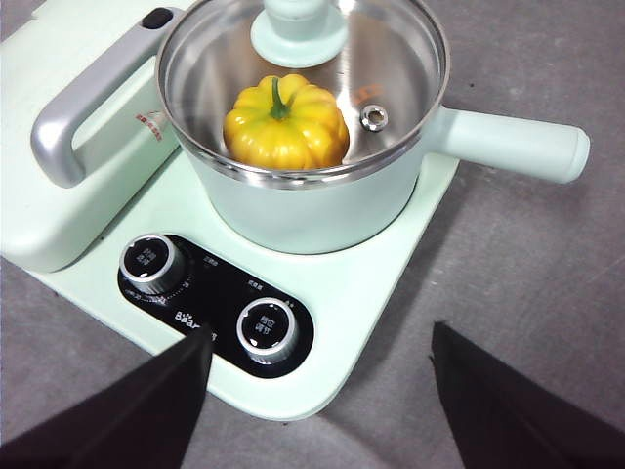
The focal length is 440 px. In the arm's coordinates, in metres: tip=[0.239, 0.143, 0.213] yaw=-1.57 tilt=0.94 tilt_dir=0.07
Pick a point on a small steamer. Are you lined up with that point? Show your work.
Small steamer: pixel (312, 209)
Where the gripper would land if lowered straight down: (348, 437)
Offset right in the picture ≈ -0.011 m
Offset up in the picture ≈ 0.093 m
Picture right, in the arm's axes = (cos(yaw), sin(yaw)) = (cos(-1.57), sin(-1.57)) = (0.001, -1.000)
Picture up, in the arm's axes = (-sin(yaw), cos(yaw)) = (1.000, 0.001)
Move = offset right × picture right + offset up × picture up = -0.011 × (0.001, -1.000) + 0.093 × (1.000, 0.001) = (0.093, 0.011) m
New position = tip + move = (0.239, 0.143) + (0.093, 0.011) = (0.332, 0.154) m
Distance to move = √(0.093² + 0.011²) = 0.094 m
Lined up (within 0.02 m)? 0.094 ≥ 0.02, so no
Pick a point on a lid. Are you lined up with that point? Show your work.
Lid: pixel (304, 59)
Where the gripper would land if lowered straight down: (348, 437)
Offset right in the picture ≈ -0.011 m
Offset up in the picture ≈ 0.145 m
Picture right, in the arm's axes = (cos(yaw), sin(yaw)) = (cos(-1.57), sin(-1.57)) = (0.001, -1.000)
Picture up, in the arm's axes = (-sin(yaw), cos(yaw)) = (1.000, 0.001)
Move = offset right × picture right + offset up × picture up = -0.011 × (0.001, -1.000) + 0.145 × (1.000, 0.001) = (0.145, 0.011) m
New position = tip + move = (0.239, 0.143) + (0.145, 0.011) = (0.384, 0.154) m
Distance to move = √(0.145² + 0.011²) = 0.145 m
Lined up (within 0.02 m)? 0.145 ≥ 0.02, so no
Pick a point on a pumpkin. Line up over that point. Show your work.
Pumpkin: pixel (285, 121)
Where the gripper would land if lowered straight down: (348, 437)
Offset right in the picture ≈ -0.029 m
Offset up in the picture ≈ 0.160 m
Picture right, in the arm's axes = (cos(yaw), sin(yaw)) = (cos(-1.57), sin(-1.57)) = (0.001, -1.000)
Picture up, in the arm's axes = (-sin(yaw), cos(yaw)) = (1.000, 0.001)
Move = offset right × picture right + offset up × picture up = -0.029 × (0.001, -1.000) + 0.160 × (1.000, 0.001) = (0.160, 0.029) m
New position = tip + move = (0.239, 0.143) + (0.160, 0.029) = (0.399, 0.172) m
Distance to move = √(0.160² + 0.029²) = 0.163 m
Lined up before the move (within 0.02 m)? 0.163 ≥ 0.02, so no
